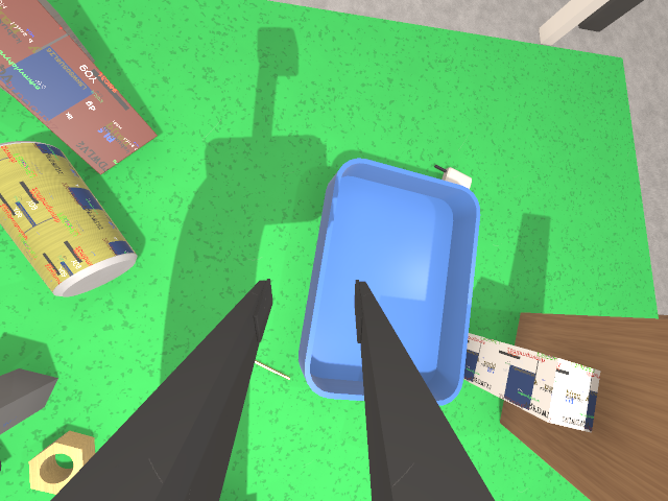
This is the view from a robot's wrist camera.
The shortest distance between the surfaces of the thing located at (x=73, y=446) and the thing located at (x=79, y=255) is 12.8 centimetres.
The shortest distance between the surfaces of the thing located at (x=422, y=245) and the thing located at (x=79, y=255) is 17.3 centimetres.
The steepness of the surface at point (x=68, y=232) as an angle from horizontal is 21 deg.
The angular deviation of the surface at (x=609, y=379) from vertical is 21 deg.
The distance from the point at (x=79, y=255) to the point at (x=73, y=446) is 17.4 centimetres.
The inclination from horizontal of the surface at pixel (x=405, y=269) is 0 deg.
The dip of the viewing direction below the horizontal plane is 75 deg.
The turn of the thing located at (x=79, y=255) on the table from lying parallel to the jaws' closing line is 55 deg.
